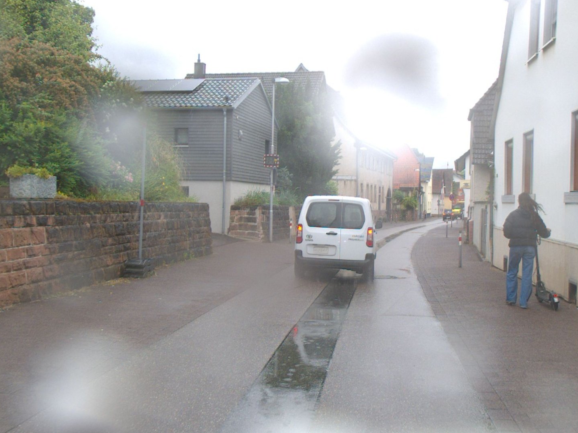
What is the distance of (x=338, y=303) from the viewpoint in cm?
1364

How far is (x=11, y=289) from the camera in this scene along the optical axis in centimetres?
903

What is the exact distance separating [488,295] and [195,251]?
339 inches

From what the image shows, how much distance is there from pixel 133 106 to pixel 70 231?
5.26m

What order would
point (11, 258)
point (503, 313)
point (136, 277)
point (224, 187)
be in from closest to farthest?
1. point (11, 258)
2. point (503, 313)
3. point (136, 277)
4. point (224, 187)

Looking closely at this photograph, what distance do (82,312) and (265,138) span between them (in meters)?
22.3

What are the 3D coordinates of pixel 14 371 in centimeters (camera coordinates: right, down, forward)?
(-251, 136, 605)

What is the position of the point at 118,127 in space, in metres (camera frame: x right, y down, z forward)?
(-4.20, -2.10, 16.15)

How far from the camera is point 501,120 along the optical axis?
16740mm

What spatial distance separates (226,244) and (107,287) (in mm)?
12073

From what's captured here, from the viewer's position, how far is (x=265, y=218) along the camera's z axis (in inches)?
1030

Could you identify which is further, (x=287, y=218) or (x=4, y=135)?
(x=287, y=218)

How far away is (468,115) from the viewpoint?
33.4 m

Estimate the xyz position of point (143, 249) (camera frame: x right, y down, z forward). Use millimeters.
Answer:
(-3107, 677, 14002)

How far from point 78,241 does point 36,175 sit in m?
1.26

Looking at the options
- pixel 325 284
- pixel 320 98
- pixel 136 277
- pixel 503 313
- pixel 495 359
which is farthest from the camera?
pixel 320 98

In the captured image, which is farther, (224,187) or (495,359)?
(224,187)

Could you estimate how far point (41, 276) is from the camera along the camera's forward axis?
32.4 ft

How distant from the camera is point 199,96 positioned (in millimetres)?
27829

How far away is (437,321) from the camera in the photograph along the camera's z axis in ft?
30.1

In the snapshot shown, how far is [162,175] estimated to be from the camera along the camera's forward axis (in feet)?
58.8

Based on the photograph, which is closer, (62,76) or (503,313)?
(503,313)

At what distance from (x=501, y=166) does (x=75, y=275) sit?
11.0m
